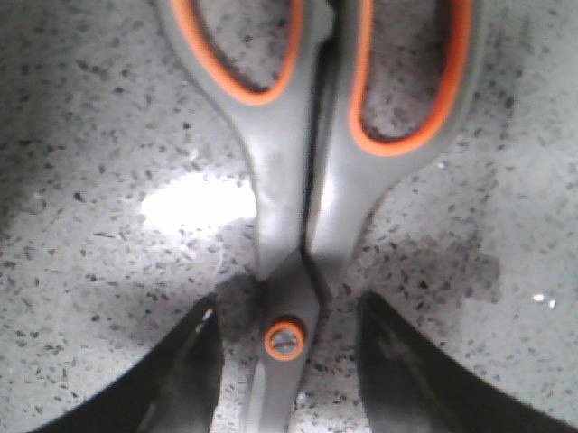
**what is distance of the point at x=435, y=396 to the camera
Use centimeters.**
That's 7.0cm.

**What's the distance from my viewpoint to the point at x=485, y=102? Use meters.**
0.115m, roughly.

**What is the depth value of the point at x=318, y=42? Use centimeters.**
10.4cm or so.

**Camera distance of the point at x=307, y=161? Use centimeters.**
I'd estimate 11.0cm.

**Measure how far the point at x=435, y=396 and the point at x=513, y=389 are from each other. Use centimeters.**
Roughly 7.4cm in a straight line.

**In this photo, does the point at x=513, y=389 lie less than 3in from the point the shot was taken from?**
No

